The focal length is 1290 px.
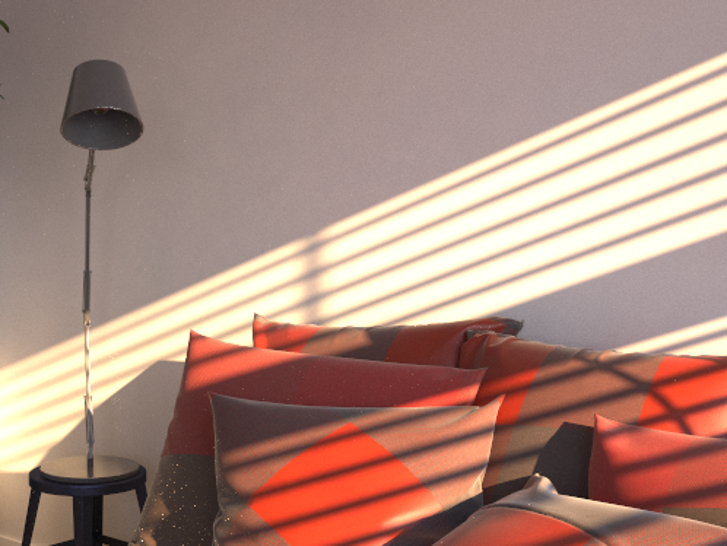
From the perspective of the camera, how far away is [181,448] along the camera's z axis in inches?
112

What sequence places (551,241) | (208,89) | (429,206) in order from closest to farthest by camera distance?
(551,241)
(429,206)
(208,89)

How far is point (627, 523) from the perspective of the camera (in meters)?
2.05

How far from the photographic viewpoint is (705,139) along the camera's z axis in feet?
9.14

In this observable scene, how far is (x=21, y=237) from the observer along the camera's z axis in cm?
425

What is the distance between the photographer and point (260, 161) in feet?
11.7

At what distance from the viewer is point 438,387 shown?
2752 millimetres

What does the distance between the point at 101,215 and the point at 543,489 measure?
2.13m

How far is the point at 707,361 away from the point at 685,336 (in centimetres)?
25

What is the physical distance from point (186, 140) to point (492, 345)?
1314mm

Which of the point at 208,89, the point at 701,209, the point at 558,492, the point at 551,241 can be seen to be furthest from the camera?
the point at 208,89

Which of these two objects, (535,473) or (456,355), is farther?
(456,355)

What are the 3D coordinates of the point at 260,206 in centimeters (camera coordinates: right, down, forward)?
(-29, -18, 359)

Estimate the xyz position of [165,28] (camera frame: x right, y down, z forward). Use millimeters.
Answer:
(-573, -706, 3775)

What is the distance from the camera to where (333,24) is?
11.1 feet

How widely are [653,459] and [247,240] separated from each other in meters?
1.61

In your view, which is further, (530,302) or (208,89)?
(208,89)

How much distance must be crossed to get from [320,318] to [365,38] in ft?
2.44

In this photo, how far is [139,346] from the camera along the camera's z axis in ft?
12.9

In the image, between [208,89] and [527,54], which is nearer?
[527,54]

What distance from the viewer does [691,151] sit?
2.81 meters

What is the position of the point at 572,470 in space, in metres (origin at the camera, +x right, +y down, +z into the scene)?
(0.41, 0.39, 2.52)

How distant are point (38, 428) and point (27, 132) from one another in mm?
973
